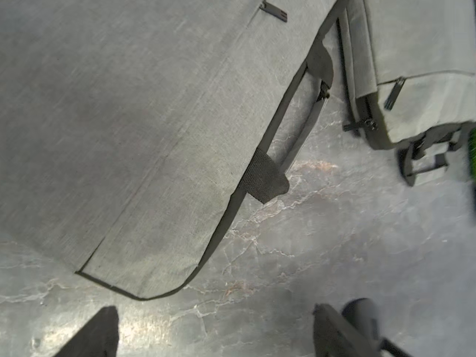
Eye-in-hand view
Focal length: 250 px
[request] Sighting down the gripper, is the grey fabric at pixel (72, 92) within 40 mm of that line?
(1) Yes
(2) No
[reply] 2
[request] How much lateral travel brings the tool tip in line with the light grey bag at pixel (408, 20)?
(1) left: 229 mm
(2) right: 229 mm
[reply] 2
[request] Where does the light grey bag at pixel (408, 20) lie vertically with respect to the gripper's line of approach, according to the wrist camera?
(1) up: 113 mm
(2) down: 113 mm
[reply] 1
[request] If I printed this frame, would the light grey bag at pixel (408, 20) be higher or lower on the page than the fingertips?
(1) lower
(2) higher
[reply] 2
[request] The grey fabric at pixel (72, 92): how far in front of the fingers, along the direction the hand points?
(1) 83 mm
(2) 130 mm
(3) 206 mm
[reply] 1
